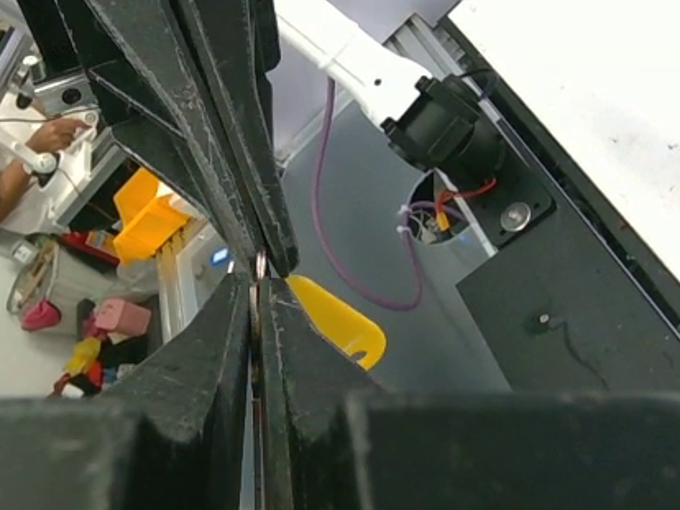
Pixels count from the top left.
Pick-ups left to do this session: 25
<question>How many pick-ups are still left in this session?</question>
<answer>25 pick-ups</answer>
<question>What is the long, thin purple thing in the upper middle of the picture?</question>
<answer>a purple cable</answer>
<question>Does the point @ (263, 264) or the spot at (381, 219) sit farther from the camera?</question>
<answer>The spot at (381, 219)</answer>
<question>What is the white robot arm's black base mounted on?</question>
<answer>a black plate</answer>
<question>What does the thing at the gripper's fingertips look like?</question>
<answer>a flat yellow piece with a hole</answer>
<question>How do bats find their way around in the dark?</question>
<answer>Many bats make high-pitched calls and listen for the echoes.</answer>
